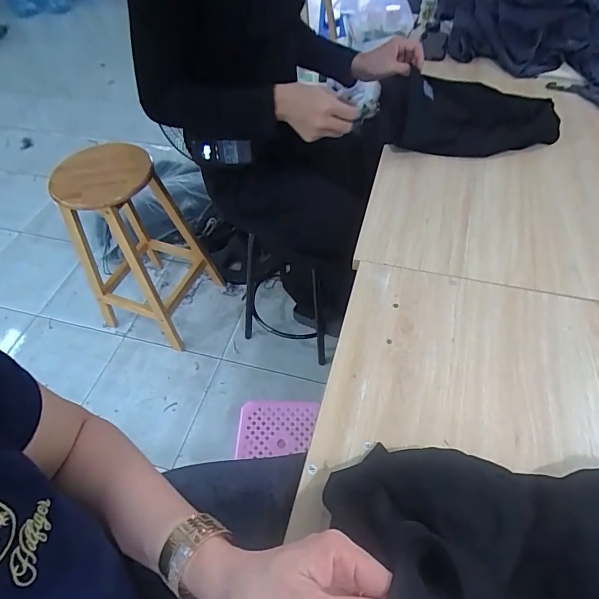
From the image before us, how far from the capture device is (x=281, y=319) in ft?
5.24

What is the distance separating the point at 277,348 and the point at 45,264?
107.1 centimetres

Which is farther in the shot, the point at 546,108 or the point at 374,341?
the point at 546,108

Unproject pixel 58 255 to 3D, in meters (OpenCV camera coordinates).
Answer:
(-1.009, -0.185, 1.737)

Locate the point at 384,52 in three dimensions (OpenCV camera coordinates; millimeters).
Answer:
(171, -499, 838)

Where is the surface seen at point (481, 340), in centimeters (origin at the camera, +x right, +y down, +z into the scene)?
(26.0, 5.8, 59.1)

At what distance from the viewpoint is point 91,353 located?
1.51 metres

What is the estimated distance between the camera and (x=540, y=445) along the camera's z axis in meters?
0.50

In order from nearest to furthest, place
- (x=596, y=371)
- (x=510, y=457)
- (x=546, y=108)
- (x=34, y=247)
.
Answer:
(x=510, y=457) < (x=596, y=371) < (x=546, y=108) < (x=34, y=247)

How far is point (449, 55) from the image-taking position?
1068 mm

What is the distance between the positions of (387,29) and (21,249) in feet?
5.63

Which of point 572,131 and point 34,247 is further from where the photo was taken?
point 34,247

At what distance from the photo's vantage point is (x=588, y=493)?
0.41m

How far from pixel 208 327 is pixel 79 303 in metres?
0.51

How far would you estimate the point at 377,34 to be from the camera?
1441 millimetres

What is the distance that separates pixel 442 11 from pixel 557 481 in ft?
3.89

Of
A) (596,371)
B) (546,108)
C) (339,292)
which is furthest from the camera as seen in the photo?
(339,292)

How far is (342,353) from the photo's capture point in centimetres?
58.8

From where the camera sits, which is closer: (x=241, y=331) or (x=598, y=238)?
(x=598, y=238)

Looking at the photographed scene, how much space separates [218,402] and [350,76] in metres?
1.02

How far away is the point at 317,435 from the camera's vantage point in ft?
1.73

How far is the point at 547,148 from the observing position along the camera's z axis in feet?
2.69

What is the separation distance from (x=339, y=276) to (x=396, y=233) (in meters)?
0.35
